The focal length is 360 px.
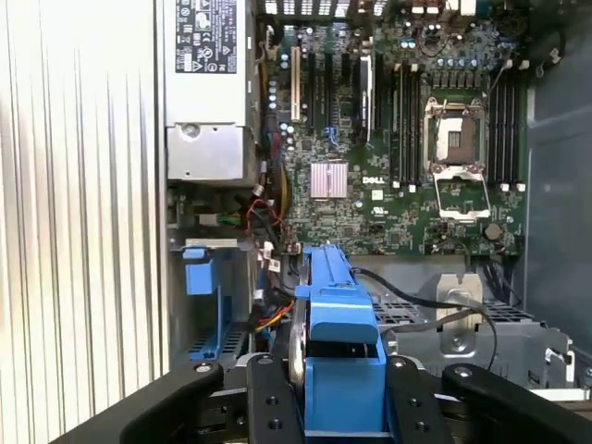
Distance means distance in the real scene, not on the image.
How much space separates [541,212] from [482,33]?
229 mm

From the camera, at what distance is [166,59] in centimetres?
29.4

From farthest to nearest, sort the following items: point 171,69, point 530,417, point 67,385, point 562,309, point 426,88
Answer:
point 67,385 → point 426,88 → point 562,309 → point 171,69 → point 530,417

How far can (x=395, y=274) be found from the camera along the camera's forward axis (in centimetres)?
46.3

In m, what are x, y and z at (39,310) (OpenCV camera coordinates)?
(-0.339, 0.113, 0.470)

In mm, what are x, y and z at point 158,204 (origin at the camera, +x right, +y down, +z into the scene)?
(-116, -16, 300)

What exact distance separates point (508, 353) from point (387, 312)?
0.13 meters

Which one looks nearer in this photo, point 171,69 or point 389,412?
point 389,412

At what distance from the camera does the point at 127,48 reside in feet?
1.47

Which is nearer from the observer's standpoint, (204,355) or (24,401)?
(204,355)

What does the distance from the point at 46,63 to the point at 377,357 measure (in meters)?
0.55

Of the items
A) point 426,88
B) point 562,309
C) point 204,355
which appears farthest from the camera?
point 426,88

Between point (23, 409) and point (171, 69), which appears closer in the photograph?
point (171, 69)

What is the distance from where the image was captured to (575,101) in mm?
378

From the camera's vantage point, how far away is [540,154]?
0.43 meters

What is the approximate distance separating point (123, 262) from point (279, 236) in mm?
207

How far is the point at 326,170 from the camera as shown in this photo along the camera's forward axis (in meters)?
0.44

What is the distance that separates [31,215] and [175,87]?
0.32m

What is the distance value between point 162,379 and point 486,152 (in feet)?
1.53

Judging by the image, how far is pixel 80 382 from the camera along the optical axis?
472 mm

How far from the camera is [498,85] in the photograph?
444mm

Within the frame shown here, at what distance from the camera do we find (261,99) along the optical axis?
425 mm

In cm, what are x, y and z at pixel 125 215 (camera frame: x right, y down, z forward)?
(-22.0, -1.1, 46.0)
